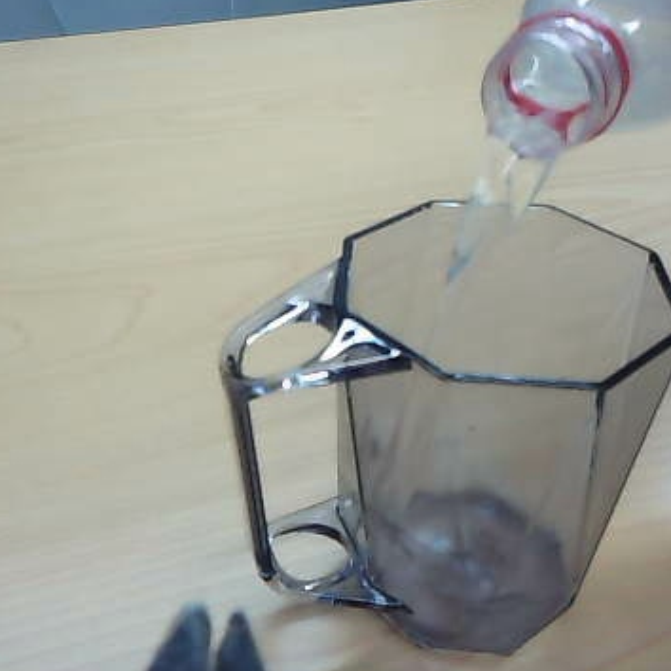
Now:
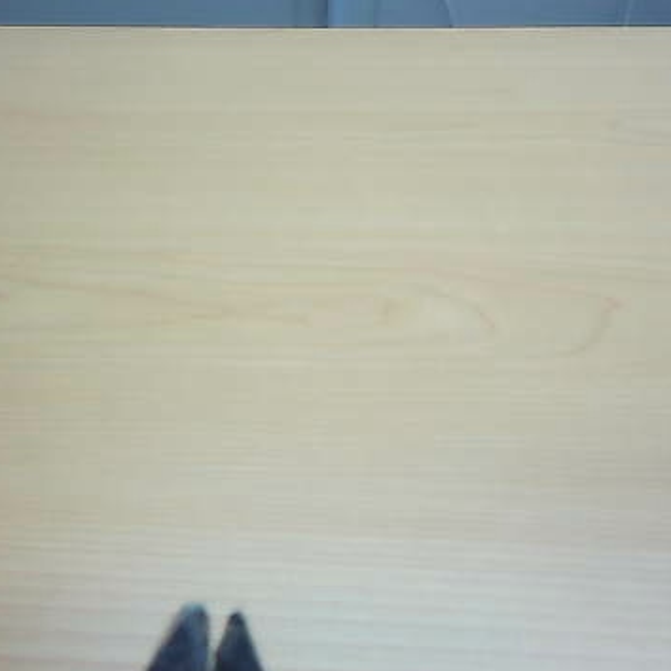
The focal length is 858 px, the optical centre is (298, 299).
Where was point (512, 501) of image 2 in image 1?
[33, 508]
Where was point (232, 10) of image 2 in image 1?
out of view
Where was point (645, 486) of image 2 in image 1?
[162, 458]
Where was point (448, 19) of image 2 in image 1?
[62, 31]
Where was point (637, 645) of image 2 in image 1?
[142, 612]
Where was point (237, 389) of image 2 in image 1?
out of view
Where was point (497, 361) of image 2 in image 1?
[29, 372]
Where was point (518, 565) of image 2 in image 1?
[33, 571]
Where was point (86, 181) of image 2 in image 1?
out of view
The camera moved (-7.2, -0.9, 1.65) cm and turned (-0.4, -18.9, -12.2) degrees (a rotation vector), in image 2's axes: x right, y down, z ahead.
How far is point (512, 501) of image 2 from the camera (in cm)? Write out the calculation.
In image 1: (33, 508)
Lens distortion: small
Corrected for the turn = (33, 508) rotated by (0.4, 18.9, 12.2) degrees = (287, 463)
Parallax in x = 287 − 512 = -225 px
Pixels from centre = 287 − 298 = -11 px
Depth = (focal length × move right − pixels from centre × move ahead) / parallax = (858 × (-7.2) − (-11) × 1.65) / (-225) = (-6177.6 − (-18.15)) / (-225) = -6159.45 / (-225) = 27.4 cm
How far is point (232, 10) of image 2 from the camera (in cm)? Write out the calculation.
In image 1: out of view, so can't triangulate
Depth ≈ 179.8 cm
